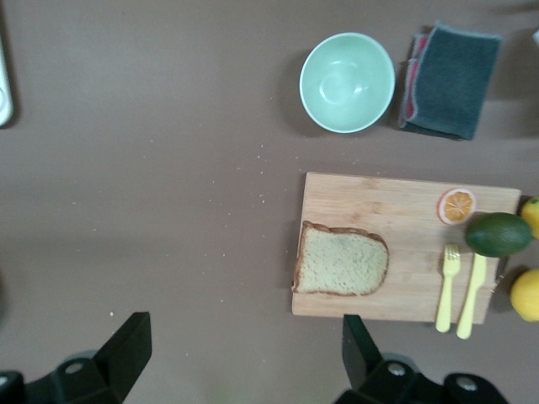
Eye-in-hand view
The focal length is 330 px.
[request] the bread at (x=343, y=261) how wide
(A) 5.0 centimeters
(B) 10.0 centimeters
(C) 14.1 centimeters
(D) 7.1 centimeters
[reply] C
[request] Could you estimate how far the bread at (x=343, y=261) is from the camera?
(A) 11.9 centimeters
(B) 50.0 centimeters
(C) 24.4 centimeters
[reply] B
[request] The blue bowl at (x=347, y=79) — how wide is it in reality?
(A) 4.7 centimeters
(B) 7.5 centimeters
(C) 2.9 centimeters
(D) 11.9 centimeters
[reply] D
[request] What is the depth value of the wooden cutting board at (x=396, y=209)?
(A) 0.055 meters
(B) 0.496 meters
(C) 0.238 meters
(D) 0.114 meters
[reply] B
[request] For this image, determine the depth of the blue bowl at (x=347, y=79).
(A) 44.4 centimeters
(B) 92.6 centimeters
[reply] A
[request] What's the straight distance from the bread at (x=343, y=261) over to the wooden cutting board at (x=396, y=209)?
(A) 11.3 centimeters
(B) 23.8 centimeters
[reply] A
